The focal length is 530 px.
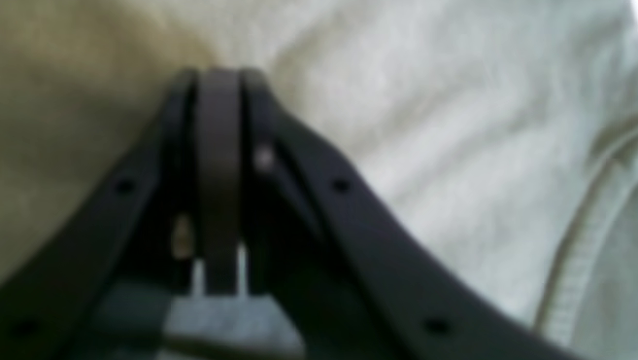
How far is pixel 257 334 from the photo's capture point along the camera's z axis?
12.7cm

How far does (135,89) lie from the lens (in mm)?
121

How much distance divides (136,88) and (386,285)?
0.082m

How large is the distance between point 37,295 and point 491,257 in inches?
5.51

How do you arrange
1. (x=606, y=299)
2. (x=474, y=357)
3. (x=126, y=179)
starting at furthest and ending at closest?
(x=606, y=299)
(x=126, y=179)
(x=474, y=357)

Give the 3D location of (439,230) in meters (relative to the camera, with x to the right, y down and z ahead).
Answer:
(0.034, 0.014, 0.164)

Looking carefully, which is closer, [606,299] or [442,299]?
[442,299]

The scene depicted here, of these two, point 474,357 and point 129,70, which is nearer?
point 474,357

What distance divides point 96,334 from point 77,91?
73 millimetres

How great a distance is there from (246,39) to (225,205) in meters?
0.060

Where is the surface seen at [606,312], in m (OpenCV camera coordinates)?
(0.089, 0.041, 0.188)

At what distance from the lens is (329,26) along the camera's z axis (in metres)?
0.143

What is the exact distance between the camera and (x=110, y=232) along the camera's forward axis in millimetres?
70

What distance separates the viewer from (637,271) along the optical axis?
189 millimetres

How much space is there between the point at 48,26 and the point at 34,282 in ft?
0.246

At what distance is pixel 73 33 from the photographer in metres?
0.114

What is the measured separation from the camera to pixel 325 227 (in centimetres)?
7.8

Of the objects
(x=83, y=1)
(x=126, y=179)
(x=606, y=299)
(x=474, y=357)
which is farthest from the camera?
(x=606, y=299)

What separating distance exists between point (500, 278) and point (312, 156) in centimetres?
10.3

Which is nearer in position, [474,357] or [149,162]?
[474,357]

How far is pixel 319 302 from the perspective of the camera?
0.269 ft

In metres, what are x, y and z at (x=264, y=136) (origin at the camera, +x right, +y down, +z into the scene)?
(-0.010, -0.008, 0.093)

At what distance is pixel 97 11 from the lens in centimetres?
11.6
